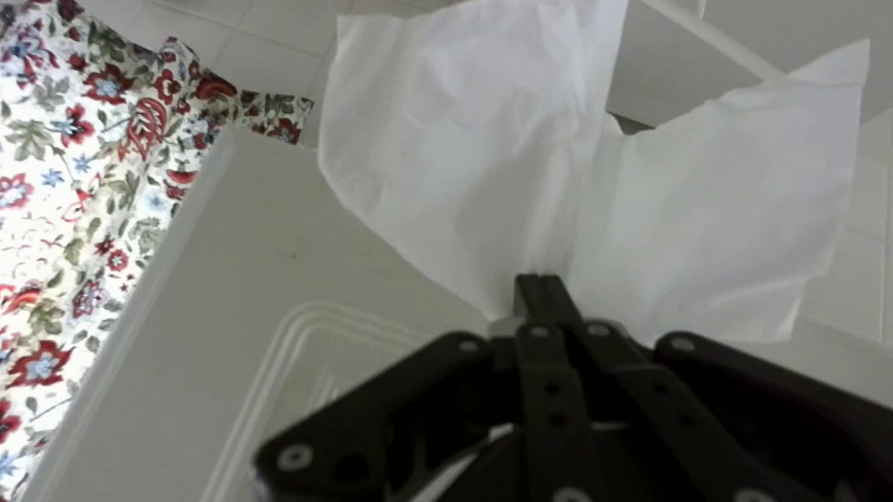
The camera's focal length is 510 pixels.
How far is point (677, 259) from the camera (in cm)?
16.9
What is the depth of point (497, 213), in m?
0.17
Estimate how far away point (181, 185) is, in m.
0.51
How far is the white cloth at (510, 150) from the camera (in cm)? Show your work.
Real size ~ 17.1 cm
Opposite edges: (320, 119), (845, 207)
Size in the image = sqrt((845 - 320)**2 + (207 - 119)**2) = 532 px
Depth = focal length * real size / size in the image = 510 * 17.1 / 532 = 16.4 cm
